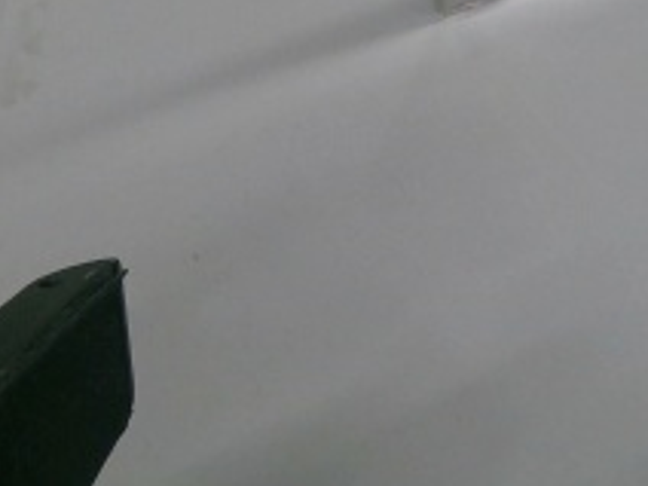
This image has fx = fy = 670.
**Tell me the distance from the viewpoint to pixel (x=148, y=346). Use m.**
about 0.150m

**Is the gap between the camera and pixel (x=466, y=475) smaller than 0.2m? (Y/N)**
Y

